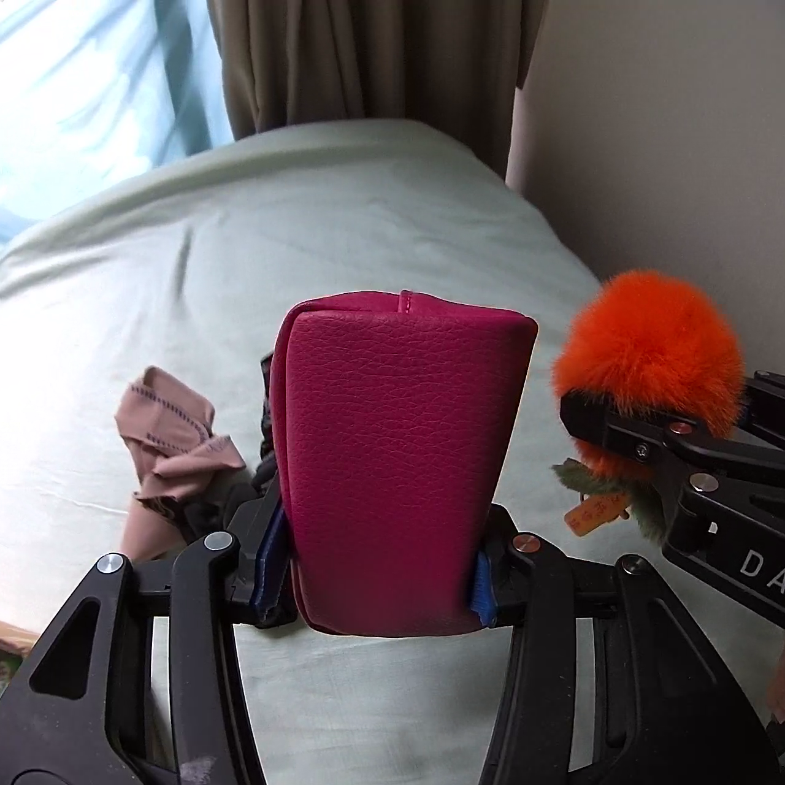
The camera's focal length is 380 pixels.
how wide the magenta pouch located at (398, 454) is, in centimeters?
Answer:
Roughly 5.1 centimeters.
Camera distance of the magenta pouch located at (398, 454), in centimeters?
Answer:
Roughly 7.7 centimeters.
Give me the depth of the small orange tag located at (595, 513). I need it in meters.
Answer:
Roughly 0.109 meters.
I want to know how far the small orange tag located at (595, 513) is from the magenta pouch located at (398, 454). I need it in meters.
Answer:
Roughly 0.083 meters.
